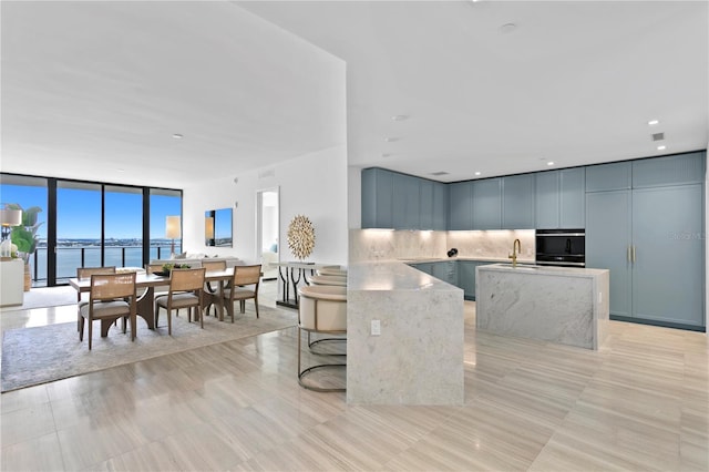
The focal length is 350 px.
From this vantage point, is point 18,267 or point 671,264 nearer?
point 671,264

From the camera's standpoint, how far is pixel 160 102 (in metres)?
3.88

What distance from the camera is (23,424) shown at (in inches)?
93.1

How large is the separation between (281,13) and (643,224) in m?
5.94

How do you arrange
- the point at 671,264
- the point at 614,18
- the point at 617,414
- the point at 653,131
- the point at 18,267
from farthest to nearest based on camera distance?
the point at 18,267 > the point at 671,264 > the point at 653,131 > the point at 617,414 > the point at 614,18

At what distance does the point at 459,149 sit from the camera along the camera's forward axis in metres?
4.95

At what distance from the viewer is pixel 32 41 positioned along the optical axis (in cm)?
268

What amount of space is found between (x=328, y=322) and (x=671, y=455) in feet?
7.55

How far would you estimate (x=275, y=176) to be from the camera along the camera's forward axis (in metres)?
7.27

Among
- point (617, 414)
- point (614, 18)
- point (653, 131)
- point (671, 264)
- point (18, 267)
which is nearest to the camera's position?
point (614, 18)

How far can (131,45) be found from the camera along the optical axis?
2732 millimetres

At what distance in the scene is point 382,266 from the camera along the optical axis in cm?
499

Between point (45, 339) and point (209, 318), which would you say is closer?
point (45, 339)

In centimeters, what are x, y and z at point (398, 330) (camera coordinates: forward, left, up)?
(265, -33, -71)

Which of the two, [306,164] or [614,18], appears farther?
[306,164]

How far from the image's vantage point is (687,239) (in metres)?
5.01

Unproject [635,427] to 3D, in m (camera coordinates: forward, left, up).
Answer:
(2.36, -1.87, -1.27)

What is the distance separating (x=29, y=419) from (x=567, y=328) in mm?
5081

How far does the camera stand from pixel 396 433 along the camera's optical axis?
2.26m

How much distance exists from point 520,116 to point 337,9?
8.15ft

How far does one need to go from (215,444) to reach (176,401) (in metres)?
0.76

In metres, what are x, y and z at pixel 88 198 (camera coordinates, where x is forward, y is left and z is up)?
(9.37, 7.05, 0.98)

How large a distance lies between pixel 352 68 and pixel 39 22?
2.20 meters
